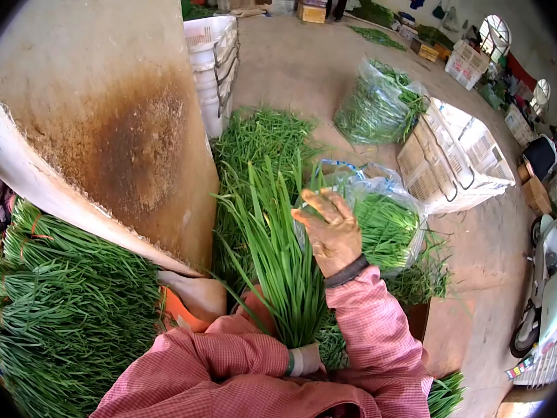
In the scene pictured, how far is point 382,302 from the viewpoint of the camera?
0.24 m

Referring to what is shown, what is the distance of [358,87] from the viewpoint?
931mm

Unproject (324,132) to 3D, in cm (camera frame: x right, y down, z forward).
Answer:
(26.1, -43.2, 114.0)

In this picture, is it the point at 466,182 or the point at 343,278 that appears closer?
the point at 343,278

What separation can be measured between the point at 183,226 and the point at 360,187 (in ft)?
2.16

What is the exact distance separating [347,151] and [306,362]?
1.04 m

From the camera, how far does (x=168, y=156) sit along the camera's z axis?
15.20 inches

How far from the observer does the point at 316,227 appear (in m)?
0.27

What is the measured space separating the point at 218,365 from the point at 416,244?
900mm

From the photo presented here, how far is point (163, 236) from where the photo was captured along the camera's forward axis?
0.40 metres

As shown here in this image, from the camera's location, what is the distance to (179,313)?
0.64 metres

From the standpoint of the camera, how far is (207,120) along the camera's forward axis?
851mm

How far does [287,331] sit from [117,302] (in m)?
0.57

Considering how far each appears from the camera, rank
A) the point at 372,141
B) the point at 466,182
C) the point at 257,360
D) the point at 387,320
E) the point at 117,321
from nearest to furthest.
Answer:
the point at 387,320 < the point at 257,360 < the point at 117,321 < the point at 466,182 < the point at 372,141

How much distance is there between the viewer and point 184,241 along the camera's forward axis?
1.681ft

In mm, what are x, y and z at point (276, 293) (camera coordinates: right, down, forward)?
(-4, 152, 366)

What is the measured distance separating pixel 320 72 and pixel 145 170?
5.298 ft

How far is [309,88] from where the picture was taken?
134.5cm

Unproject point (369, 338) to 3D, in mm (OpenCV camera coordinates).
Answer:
(125, 177, 234)

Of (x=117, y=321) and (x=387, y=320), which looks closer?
(x=387, y=320)

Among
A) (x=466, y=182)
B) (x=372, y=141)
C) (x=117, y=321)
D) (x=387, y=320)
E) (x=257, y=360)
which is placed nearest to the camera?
(x=387, y=320)

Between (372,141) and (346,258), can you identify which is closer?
(346,258)

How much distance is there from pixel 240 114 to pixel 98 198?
109.6 centimetres
